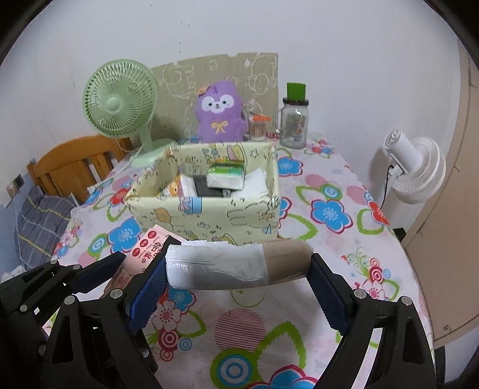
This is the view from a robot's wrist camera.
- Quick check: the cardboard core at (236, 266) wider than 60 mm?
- No
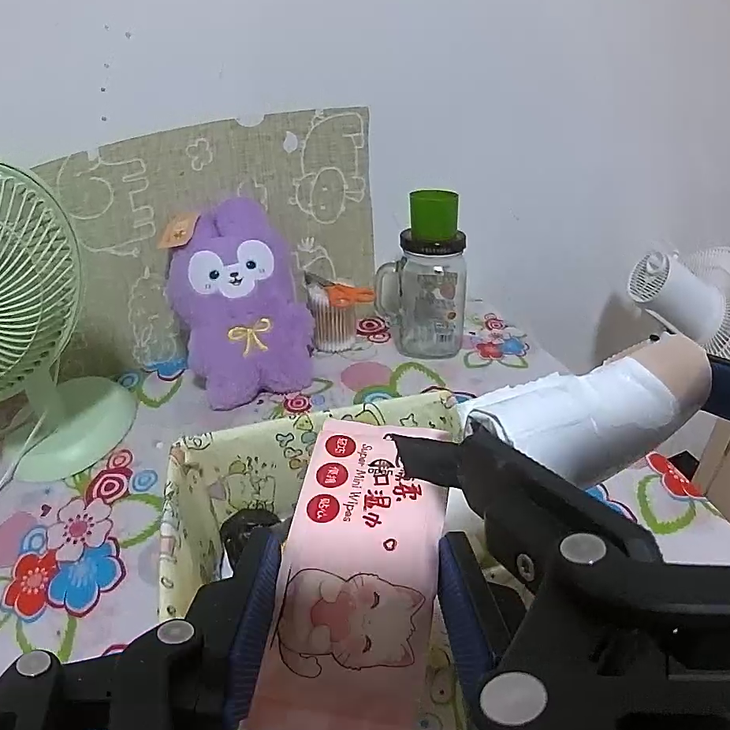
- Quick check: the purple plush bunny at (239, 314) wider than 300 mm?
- No
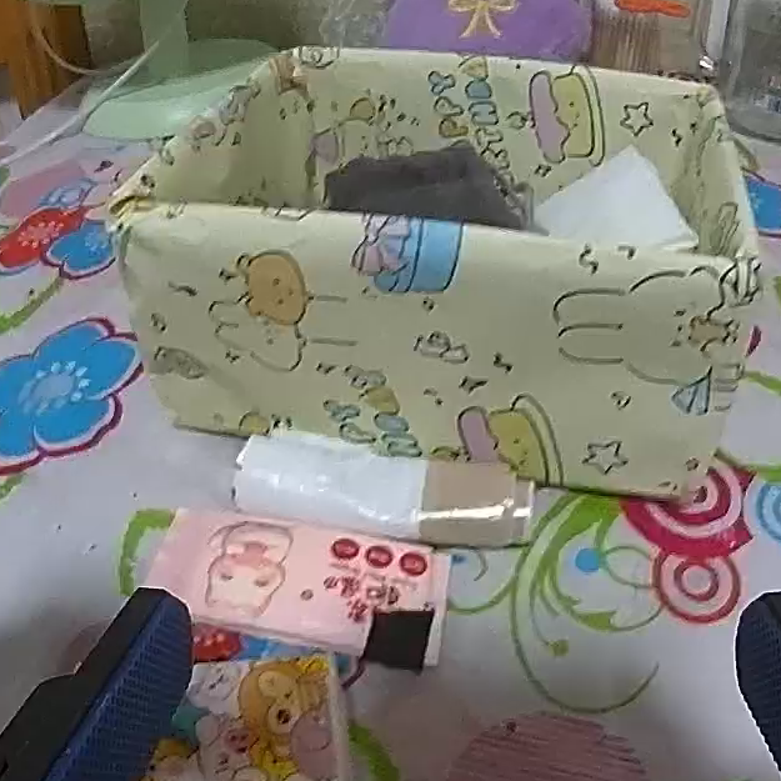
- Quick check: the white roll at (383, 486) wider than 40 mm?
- No
